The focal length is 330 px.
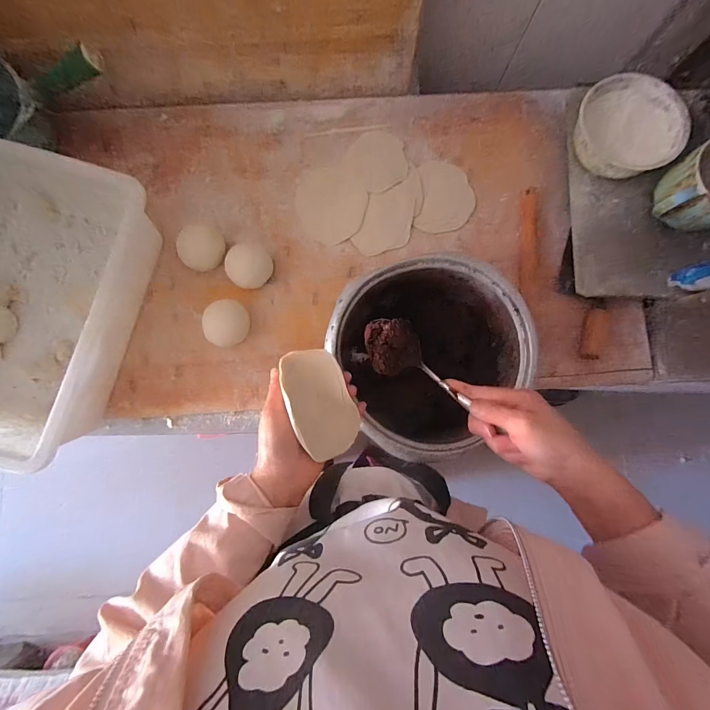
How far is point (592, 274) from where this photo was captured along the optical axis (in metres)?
0.558

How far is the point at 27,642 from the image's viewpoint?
4.002 ft

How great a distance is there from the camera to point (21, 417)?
53.3 cm

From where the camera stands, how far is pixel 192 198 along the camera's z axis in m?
0.591

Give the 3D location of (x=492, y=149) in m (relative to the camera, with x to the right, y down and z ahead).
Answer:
(0.259, -0.388, 0.621)

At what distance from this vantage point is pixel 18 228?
1.823 ft

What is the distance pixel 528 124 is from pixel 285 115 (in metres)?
0.455

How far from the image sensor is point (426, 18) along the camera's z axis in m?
0.585

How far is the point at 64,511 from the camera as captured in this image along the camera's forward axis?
1.558m

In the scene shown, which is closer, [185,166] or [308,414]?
[308,414]

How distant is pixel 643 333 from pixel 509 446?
18.44 inches

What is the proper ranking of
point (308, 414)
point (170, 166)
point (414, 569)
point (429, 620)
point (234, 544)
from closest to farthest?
point (429, 620), point (414, 569), point (234, 544), point (308, 414), point (170, 166)

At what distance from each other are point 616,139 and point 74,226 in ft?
3.156

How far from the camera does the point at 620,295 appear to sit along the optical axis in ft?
1.806

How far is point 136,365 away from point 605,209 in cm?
84.7

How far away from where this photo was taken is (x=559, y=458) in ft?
0.985

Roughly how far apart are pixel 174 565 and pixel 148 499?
73.16 inches

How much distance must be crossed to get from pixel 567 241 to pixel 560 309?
12.2 cm

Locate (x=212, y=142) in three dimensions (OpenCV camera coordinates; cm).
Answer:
(-26.2, -39.0, 60.5)

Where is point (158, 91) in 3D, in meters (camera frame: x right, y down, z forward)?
(-0.339, -0.455, 0.568)

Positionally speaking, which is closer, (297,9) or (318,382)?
(318,382)

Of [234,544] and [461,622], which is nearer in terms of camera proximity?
[461,622]

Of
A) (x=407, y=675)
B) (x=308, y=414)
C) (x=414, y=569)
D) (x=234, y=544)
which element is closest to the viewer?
(x=407, y=675)
